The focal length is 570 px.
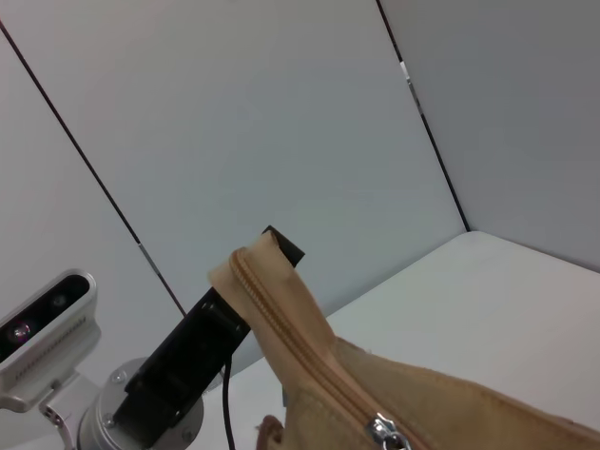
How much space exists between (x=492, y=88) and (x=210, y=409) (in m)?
0.50

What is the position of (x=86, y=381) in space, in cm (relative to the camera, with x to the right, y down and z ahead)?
(-11.2, 8.2, 30.5)

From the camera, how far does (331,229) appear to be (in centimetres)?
77.7

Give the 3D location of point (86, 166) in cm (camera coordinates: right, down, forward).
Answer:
(-25.0, -6.9, 68.0)

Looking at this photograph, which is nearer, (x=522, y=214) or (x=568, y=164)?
(x=568, y=164)

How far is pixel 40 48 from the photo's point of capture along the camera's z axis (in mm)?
639

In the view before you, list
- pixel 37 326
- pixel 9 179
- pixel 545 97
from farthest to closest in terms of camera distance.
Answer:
1. pixel 9 179
2. pixel 545 97
3. pixel 37 326

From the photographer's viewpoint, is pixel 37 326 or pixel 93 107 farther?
pixel 93 107

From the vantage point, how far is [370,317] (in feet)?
2.41

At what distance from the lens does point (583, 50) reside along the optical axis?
18.91 inches

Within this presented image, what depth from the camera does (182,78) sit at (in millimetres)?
682

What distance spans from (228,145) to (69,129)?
18.1cm

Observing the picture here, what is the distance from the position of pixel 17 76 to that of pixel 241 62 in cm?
24.6

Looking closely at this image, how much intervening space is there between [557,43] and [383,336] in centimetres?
36.4

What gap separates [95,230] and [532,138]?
506 millimetres

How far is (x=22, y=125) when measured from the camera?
25.62 inches

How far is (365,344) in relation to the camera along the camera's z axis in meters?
0.69

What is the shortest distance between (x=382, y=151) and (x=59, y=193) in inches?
15.93

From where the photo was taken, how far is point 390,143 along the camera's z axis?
766 mm

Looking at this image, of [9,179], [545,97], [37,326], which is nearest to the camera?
[37,326]

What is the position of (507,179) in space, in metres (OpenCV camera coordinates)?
(0.242, -0.053, 0.675)

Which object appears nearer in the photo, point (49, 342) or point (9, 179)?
point (49, 342)

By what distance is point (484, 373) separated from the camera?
21.77 inches
